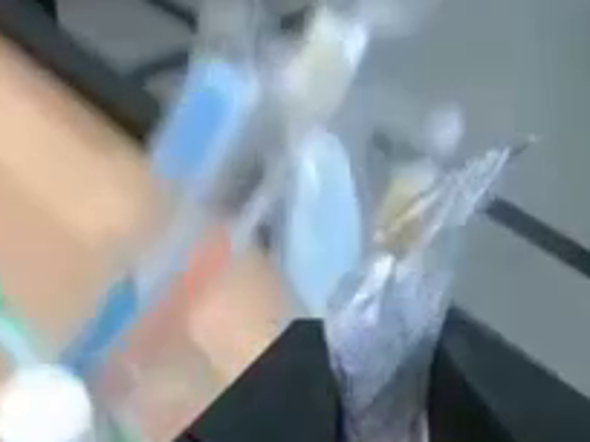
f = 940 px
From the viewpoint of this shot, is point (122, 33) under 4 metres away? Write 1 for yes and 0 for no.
1
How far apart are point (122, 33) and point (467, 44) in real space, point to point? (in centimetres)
90.2 centimetres.
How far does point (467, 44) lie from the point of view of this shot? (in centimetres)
247.1 centimetres.
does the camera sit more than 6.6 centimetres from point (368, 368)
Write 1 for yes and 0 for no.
1
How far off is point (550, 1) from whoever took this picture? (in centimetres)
272.6 centimetres.
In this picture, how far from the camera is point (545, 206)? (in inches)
75.0 inches.
